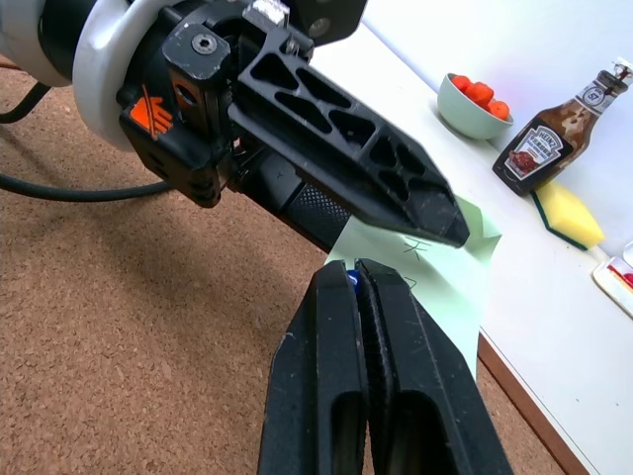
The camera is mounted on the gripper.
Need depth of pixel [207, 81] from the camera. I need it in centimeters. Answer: 9.2 cm or so.
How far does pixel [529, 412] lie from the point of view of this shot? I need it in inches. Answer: 9.5 in or so.
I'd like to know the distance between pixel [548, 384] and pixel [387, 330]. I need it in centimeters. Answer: Looks like 29.3 cm.
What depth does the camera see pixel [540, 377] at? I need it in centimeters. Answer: I'd estimate 29.0 cm.
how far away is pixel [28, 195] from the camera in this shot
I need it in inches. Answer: About 7.1 in.
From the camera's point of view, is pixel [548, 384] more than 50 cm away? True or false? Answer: false
